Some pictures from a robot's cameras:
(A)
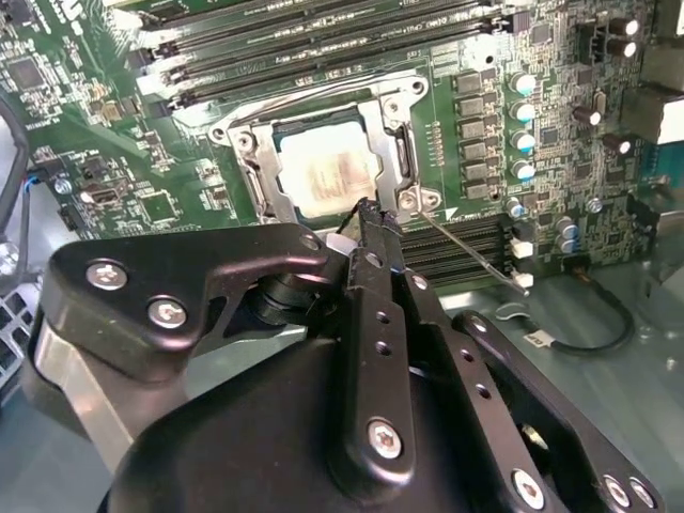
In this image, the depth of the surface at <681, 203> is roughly 19.4 cm.
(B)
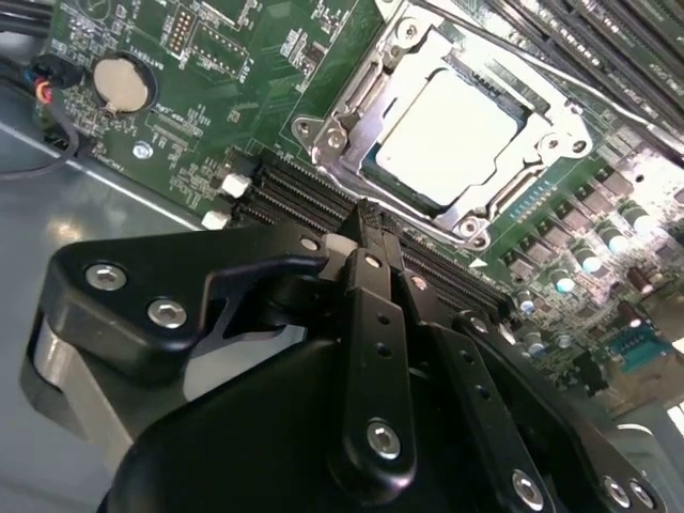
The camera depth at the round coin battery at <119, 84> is 15.8 cm.
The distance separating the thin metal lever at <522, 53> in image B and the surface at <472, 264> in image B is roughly 9.3 cm.
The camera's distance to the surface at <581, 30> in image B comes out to 14.2 cm.
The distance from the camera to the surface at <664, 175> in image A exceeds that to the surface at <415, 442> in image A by 13.4 cm.
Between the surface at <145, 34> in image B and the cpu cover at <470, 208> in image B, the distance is 14.2 cm.
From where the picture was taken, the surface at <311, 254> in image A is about 11.1 cm away.
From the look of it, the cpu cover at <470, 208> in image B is 17.9 cm from the camera.
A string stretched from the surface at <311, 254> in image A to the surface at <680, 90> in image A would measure 16.2 cm.
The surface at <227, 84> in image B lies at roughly 16.1 cm from the camera.
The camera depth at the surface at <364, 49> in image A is 17.8 cm.
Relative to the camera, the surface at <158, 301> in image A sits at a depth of 7.1 cm.
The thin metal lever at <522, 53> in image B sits 14.7 cm from the camera.
